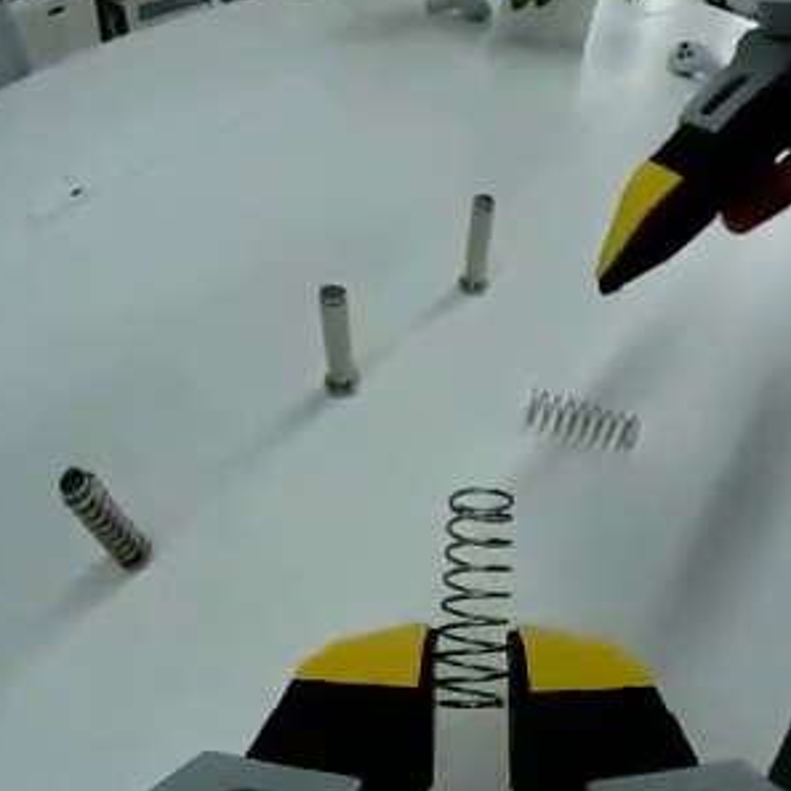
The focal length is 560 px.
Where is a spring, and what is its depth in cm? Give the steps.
Location: (557, 414)
Opposite edges: (528, 407), (638, 437)
Size in pixels = √((638 - 528)² + (437 - 407)²) = 114 px
Physical size ≈ 5.5 cm
Depth = focal length · physical size / size in pixels = 560 · 5.5 / 114 = 27.0 cm
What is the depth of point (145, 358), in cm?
26.3
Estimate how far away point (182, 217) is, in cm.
35.0
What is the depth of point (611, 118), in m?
0.54
